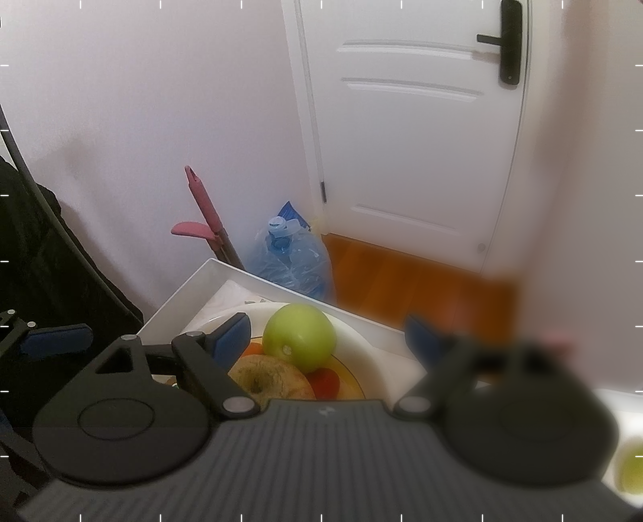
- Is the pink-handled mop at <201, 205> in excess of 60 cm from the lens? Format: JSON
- {"result": false}
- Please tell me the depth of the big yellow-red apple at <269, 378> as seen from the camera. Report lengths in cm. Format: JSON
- {"result_cm": 16}
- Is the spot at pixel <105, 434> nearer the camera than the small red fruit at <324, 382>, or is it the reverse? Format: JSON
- {"result": "spot at pixel <105, 434>"}
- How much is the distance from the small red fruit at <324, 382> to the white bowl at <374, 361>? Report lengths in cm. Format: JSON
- {"result_cm": 4}
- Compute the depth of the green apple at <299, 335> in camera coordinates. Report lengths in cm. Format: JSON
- {"result_cm": 20}
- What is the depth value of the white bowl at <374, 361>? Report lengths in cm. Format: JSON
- {"result_cm": 20}
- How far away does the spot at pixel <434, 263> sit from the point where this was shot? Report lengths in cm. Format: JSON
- {"result_cm": 132}
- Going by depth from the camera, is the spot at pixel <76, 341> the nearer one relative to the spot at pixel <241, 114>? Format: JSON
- {"result": true}
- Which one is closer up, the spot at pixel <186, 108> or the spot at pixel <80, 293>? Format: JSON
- {"result": "spot at pixel <80, 293>"}
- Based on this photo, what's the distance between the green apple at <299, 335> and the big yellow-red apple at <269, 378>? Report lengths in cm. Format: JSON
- {"result_cm": 4}
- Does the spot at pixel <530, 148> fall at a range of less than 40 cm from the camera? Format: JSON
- {"result": false}
